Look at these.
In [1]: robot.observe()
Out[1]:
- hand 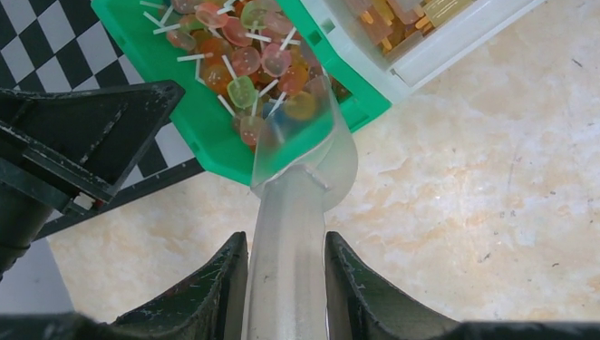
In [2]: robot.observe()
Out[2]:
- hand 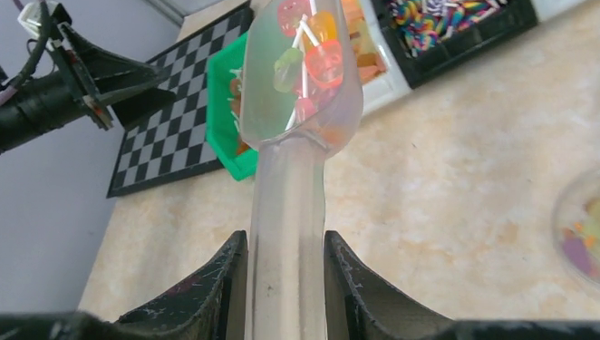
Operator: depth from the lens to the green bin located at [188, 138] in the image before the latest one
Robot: 27.4 centimeters.
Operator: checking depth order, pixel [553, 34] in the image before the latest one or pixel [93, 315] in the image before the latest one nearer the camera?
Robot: Should be pixel [553, 34] in the image before the latest one.
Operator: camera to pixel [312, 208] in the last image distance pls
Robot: Roughly 14.7 centimeters.
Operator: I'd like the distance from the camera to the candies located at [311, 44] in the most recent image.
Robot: 17.7 centimeters or so.
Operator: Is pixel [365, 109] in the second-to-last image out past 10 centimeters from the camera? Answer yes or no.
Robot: yes
